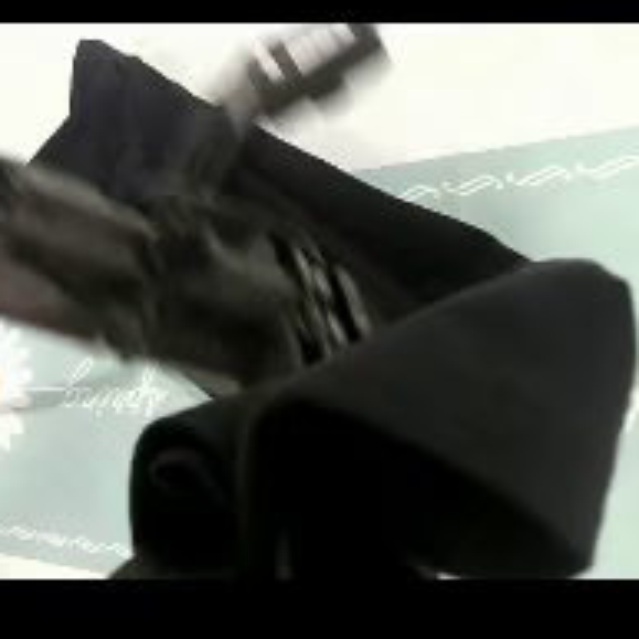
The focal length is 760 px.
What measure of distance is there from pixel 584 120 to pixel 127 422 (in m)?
0.35

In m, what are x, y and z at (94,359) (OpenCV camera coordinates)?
(-0.168, 0.030, 0.555)

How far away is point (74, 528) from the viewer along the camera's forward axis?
548 millimetres

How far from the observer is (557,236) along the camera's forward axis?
410mm

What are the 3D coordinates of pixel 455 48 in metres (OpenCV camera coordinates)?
(0.077, -0.155, 0.448)

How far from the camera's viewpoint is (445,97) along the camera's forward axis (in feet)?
1.47

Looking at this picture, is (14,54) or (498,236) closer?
(498,236)

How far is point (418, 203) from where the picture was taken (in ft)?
1.46

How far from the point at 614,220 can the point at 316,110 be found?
0.629 ft

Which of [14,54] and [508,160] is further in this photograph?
[14,54]

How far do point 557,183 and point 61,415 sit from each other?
0.38m

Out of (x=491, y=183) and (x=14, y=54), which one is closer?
(x=491, y=183)

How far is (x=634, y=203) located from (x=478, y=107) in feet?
0.33

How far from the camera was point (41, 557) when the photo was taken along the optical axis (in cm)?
56.1

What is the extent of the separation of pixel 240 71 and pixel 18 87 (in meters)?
0.22

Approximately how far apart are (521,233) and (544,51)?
0.10 metres

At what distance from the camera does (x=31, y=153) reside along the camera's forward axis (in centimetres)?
59.7

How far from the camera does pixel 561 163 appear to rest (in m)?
0.41

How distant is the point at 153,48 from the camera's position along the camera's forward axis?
552 mm

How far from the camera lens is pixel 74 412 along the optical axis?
55.7 centimetres

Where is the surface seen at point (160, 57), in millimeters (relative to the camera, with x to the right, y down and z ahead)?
(-115, -190, 548)
